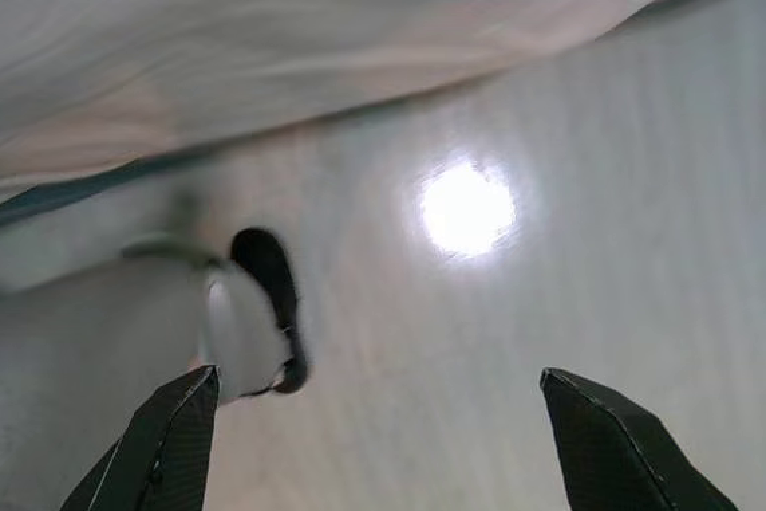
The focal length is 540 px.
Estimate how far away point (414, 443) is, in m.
0.649
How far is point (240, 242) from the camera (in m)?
0.602
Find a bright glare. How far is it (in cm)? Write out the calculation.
Location: (468, 209)
Edge pixels: (426, 234), (508, 187)
Size in the image = √((508 - 426)² + (234 - 187)²) = 95 px
True size ≈ 10.3 cm
Distance from the camera = focal length × true size / size in the image = 540 × 10.3 / 95 = 58.5 cm
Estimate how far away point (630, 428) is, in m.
0.084
